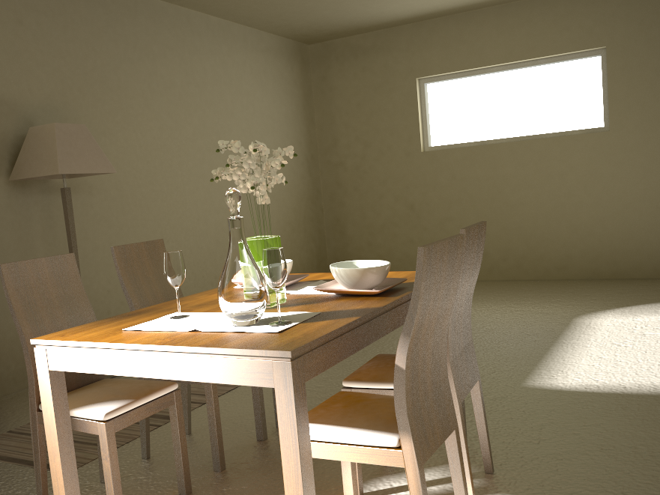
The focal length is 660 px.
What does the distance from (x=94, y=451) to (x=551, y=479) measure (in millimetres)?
2149

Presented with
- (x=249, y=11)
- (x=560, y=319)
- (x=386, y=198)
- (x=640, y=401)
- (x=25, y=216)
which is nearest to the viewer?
(x=640, y=401)

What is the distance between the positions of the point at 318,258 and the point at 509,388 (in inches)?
188

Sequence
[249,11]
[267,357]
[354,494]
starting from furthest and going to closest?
1. [249,11]
2. [354,494]
3. [267,357]

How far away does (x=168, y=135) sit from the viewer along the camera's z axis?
5.98m

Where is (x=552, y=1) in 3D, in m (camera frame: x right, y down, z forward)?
(2.30, -2.55, 6.93)

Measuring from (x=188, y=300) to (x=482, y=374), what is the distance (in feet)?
6.80

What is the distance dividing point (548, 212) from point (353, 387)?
5.28 meters

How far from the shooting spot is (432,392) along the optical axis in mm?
2027

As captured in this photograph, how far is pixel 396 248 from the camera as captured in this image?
8.06 metres

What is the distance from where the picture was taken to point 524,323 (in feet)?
17.3

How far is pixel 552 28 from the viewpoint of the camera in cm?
696

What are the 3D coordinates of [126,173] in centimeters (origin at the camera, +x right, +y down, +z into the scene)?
(-169, -62, 551)

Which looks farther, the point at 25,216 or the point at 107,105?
the point at 107,105

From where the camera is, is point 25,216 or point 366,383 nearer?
point 366,383

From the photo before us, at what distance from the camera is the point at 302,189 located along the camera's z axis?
8.03 metres

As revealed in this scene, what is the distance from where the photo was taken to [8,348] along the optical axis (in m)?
4.48

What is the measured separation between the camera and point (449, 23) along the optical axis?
745 cm

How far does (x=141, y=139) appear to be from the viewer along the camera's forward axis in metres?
5.67

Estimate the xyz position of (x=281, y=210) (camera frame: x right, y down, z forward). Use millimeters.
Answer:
(-557, -419, 7593)

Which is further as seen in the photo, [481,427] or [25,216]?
[25,216]

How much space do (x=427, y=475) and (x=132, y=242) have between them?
364cm

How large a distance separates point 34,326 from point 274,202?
5.00 metres
